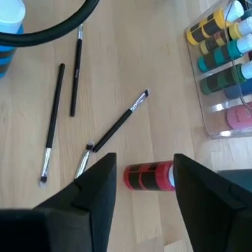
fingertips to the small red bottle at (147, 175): 0.157 m
